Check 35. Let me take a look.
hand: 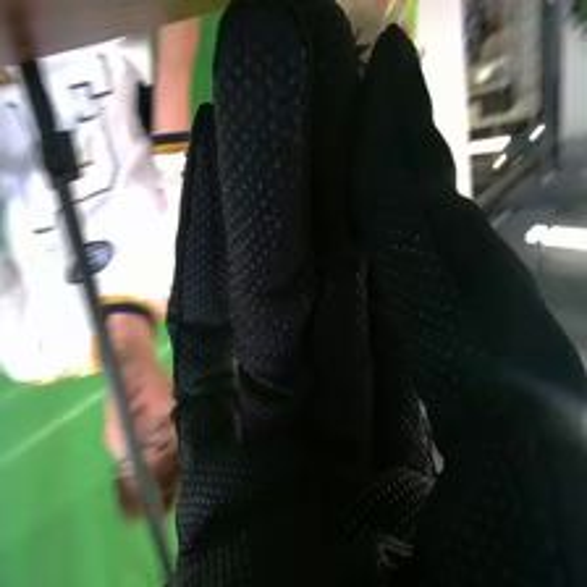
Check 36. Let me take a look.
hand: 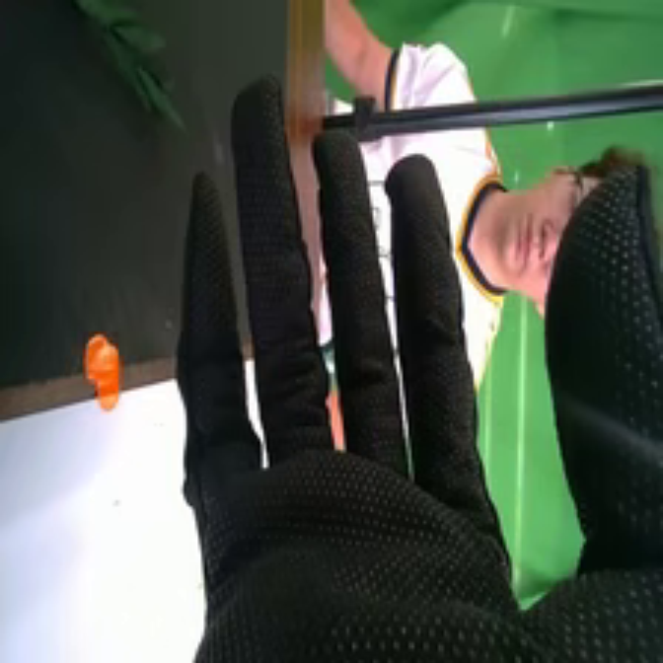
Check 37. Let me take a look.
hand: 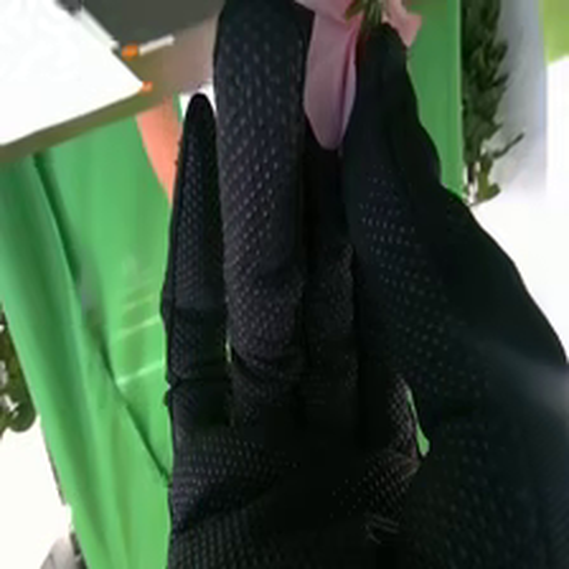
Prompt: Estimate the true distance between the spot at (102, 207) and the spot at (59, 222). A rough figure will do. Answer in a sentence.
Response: Between the spot at (102, 207) and the spot at (59, 222), the distance is 0.18 m.

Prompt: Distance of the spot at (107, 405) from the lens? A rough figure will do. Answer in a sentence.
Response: Along the camera's viewing axis, the spot at (107, 405) is 1.16 m out.

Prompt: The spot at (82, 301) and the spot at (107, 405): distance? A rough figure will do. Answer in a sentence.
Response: In the real scene, the spot at (82, 301) and the spot at (107, 405) are separated by 0.26 m, point to point.

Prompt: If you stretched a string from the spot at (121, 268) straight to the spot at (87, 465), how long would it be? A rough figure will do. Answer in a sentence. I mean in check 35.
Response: The Euclidean distance from the spot at (121, 268) to the spot at (87, 465) measures 0.65 m.

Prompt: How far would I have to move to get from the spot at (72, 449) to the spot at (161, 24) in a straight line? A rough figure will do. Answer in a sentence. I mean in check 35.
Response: The real-world distance between the spot at (72, 449) and the spot at (161, 24) is approximately 1.06 m.

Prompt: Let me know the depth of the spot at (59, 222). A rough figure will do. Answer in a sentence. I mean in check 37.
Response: The distance from the camera to the spot at (59, 222) is 1.10 m.

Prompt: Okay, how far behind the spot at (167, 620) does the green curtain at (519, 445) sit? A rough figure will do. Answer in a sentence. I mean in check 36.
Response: The offset in depth of the green curtain at (519, 445) relative to the spot at (167, 620) is 0.95 m.

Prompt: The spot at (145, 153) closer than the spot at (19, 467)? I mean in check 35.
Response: Yes

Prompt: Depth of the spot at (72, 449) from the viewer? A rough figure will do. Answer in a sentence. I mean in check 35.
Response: The spot at (72, 449) lies at roughly 1.03 m from the camera.

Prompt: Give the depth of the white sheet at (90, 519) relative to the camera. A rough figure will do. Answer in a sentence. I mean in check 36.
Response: The distance from the camera to the white sheet at (90, 519) is 0.14 m.

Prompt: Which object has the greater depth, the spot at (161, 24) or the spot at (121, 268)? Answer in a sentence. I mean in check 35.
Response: Of the spot at (161, 24) and the spot at (121, 268), the one sitting further away is the spot at (121, 268).

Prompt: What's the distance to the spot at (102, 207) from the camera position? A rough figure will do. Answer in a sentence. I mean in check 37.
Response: The camera sees the spot at (102, 207) at a depth of 1.08 m.

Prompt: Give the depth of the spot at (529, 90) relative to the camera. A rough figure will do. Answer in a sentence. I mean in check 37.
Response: Relative to the camera, the spot at (529, 90) sits at a depth of 2.35 m.

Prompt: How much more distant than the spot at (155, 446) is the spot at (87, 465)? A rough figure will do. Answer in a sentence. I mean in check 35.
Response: The extra depth of the spot at (87, 465) over the spot at (155, 446) is 0.35 m.

